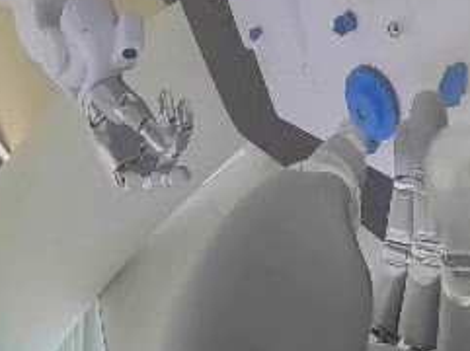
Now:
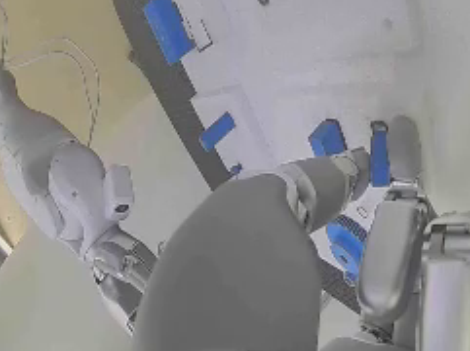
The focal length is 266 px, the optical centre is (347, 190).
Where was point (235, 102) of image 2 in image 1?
out of view
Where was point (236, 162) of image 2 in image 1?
[256, 24]
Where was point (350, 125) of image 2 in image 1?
out of view
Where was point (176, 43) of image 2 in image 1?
out of view
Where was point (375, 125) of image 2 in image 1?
out of view
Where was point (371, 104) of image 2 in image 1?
out of view
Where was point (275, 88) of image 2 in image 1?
out of view
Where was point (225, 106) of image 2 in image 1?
out of view
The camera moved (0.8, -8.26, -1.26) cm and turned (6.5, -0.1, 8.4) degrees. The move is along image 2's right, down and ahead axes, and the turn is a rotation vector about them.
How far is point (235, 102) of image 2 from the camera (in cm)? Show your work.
In image 1: out of view, so can't triangulate
Estimated depth ≈ 22.9 cm
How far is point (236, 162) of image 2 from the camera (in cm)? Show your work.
In image 1: (256, 24)
Lens distortion: too large to triangulate
Estimated depth ≈ 31.6 cm
